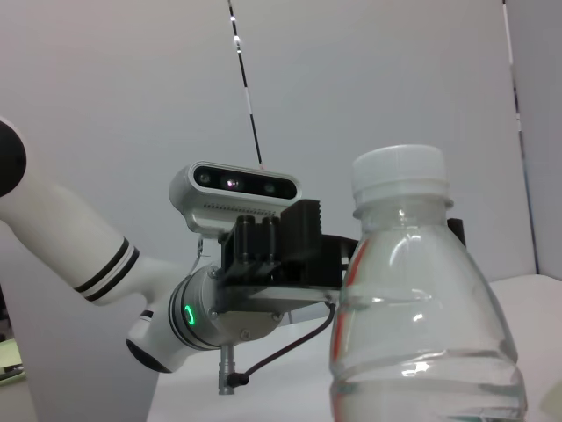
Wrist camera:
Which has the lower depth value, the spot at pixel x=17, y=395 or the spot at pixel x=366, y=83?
the spot at pixel x=366, y=83
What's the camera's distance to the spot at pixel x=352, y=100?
81.6cm
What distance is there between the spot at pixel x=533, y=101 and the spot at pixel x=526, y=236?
21.7cm
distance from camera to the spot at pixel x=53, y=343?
81.0cm
